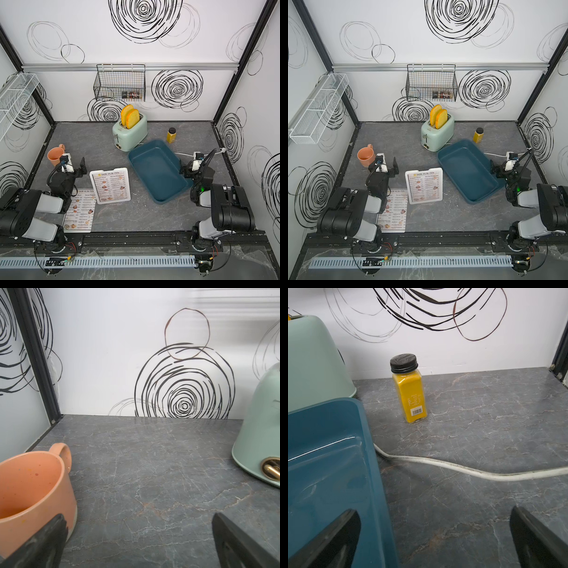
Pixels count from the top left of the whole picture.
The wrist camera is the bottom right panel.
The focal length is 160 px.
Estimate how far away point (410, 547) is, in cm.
16.3
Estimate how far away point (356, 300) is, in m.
0.402
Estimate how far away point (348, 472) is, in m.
0.232
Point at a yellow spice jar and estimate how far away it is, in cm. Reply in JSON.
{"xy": [410, 391], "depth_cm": 26.4}
